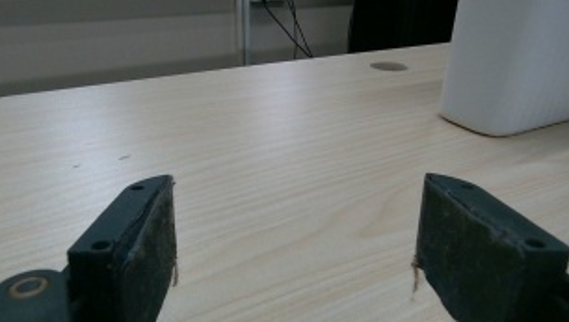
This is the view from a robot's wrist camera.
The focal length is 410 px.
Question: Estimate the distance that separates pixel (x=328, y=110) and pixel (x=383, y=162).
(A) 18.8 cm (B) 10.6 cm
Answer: (B)

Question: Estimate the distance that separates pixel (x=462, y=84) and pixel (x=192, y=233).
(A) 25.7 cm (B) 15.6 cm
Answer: (A)

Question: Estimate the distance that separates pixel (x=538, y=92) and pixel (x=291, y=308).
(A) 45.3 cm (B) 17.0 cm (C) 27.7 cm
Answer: (C)

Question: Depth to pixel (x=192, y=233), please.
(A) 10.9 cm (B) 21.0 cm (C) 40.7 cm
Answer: (B)

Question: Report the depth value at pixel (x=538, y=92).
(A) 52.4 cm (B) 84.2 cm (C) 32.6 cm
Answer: (C)

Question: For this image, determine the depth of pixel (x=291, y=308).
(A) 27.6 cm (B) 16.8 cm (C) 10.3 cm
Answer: (B)

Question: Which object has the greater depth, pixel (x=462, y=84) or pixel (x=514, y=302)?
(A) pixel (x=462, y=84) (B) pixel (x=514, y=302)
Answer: (A)

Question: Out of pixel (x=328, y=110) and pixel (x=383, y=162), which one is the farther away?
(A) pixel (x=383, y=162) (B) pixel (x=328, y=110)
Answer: (B)

